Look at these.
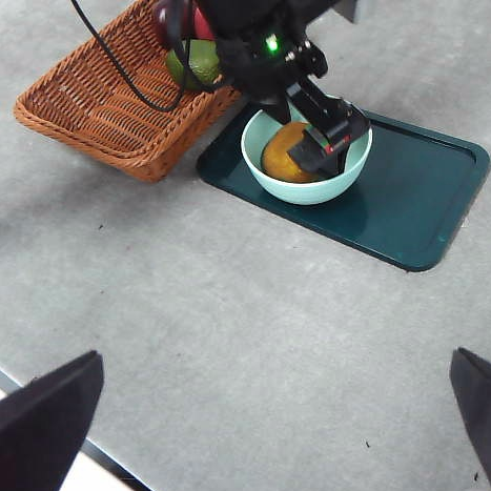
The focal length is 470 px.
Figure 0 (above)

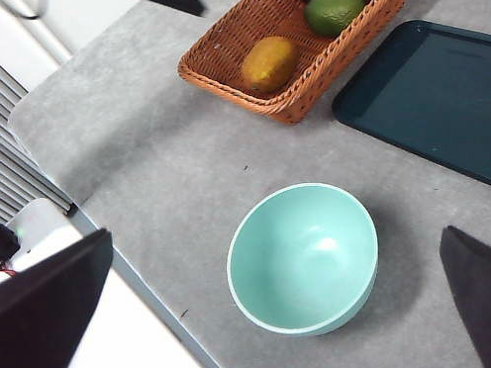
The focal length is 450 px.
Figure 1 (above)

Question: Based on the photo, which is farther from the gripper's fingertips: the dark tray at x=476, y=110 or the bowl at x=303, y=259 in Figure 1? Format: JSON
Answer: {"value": "dark tray"}

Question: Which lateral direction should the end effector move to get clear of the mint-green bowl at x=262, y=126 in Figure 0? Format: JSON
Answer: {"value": "right"}

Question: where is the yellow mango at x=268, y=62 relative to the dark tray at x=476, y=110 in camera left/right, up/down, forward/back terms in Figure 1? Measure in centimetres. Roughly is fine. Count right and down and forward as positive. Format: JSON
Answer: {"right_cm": -20, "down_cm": -6, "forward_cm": 8}

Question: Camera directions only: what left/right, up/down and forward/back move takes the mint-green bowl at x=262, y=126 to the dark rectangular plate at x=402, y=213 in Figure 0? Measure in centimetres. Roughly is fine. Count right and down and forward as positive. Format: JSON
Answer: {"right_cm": 13, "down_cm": 8, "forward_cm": -1}

